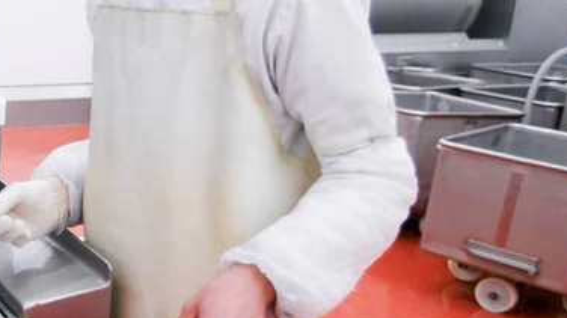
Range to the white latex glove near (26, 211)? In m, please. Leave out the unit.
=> 1.84
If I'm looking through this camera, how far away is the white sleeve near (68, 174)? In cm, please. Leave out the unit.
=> 192
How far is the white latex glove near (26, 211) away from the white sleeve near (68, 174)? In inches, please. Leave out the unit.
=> 4
